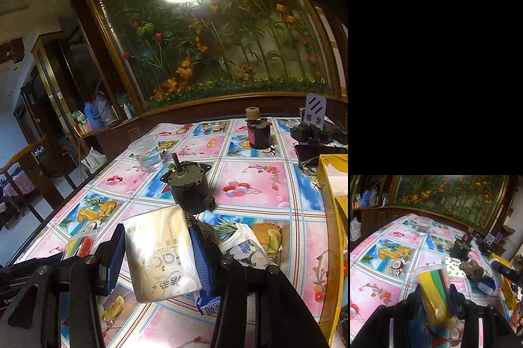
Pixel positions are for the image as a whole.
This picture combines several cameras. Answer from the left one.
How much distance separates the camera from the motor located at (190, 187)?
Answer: Somewhere near 8.7 inches.
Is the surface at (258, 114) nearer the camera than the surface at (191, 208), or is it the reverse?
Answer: That would be the surface at (191, 208).
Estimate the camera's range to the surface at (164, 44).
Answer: Close to 41.9 inches.
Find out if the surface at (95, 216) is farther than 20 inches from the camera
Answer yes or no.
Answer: no
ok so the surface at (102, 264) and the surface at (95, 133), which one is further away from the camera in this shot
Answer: The surface at (95, 133) is farther.
